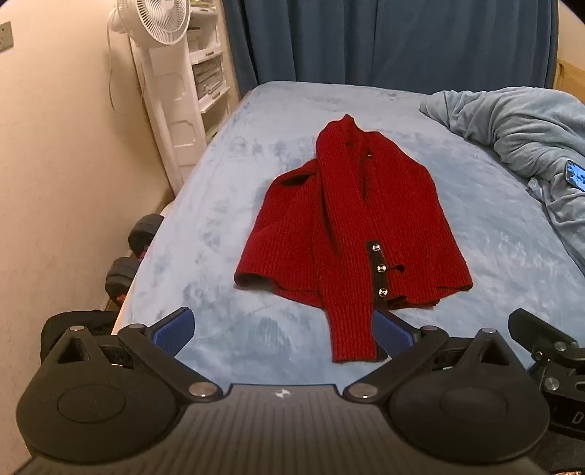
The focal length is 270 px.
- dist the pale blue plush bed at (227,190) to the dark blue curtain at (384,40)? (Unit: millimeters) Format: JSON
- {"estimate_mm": 1262}
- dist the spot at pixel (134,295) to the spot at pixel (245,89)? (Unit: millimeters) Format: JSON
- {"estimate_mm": 1361}
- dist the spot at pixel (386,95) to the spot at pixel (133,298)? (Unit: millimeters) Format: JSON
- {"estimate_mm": 1373}
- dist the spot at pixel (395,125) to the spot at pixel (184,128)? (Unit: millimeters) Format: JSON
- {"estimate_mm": 880}
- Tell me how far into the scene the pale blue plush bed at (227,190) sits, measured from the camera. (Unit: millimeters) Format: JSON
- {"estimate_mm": 591}
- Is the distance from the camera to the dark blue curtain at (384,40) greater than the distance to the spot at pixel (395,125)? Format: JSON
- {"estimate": true}
